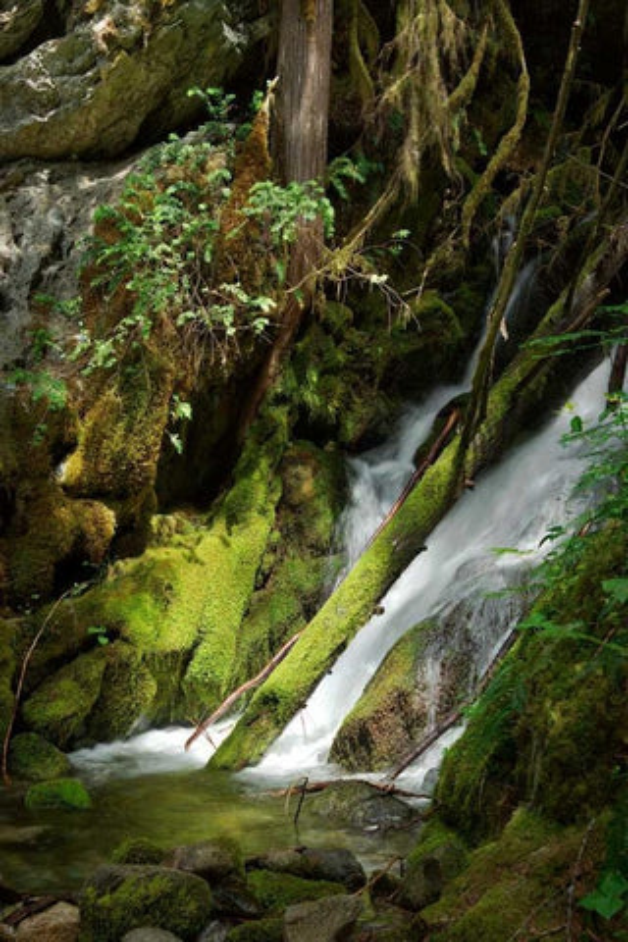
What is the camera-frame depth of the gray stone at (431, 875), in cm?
262.9
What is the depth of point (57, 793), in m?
4.53
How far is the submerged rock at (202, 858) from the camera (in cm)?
297.7
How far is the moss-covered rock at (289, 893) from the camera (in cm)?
294.7
